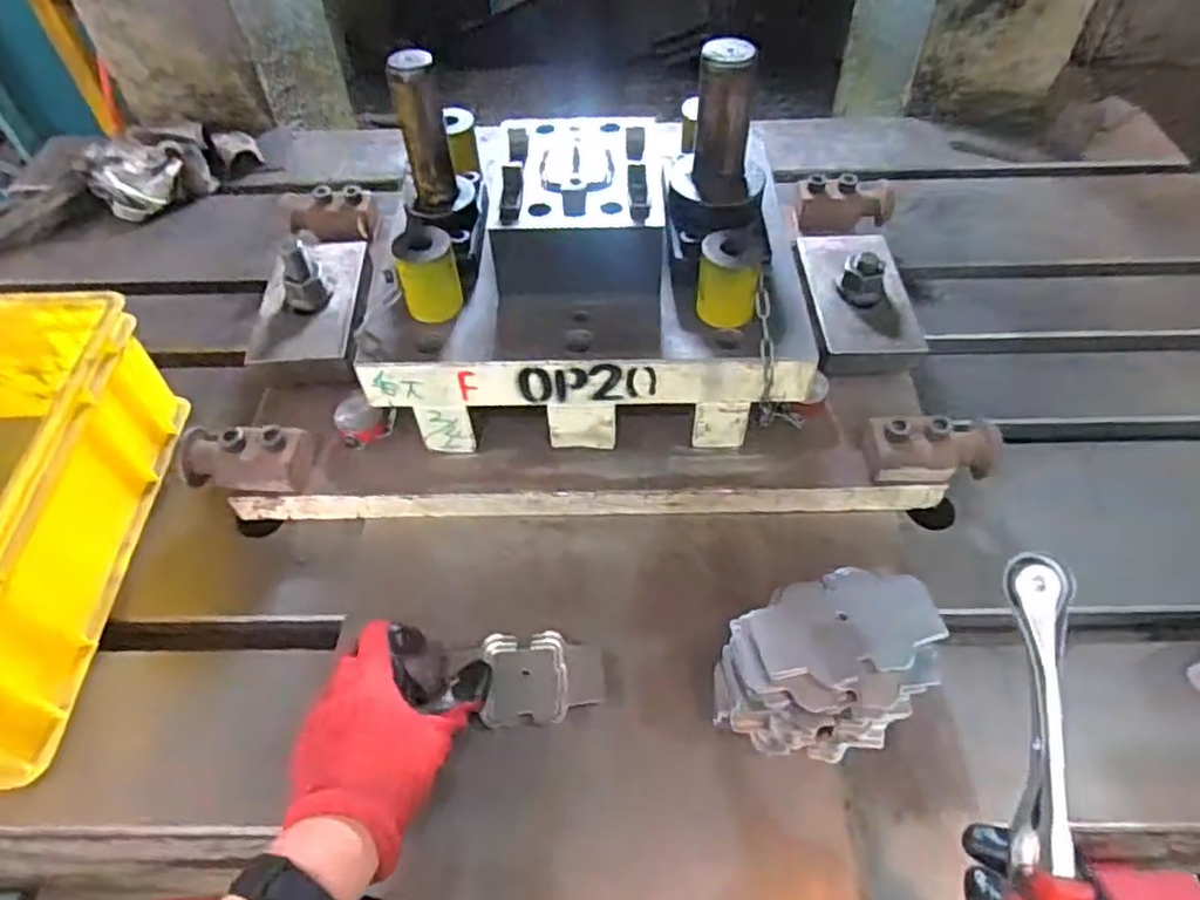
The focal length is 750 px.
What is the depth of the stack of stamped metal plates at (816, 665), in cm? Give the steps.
Opposite edges: (713, 672), (939, 672)
Real size ≈ 13.8 cm
Size in the image = 939 − 713 = 226 px
Depth = focal length × real size / size in the image = 750 × 13.8 / 226 = 45.8 cm
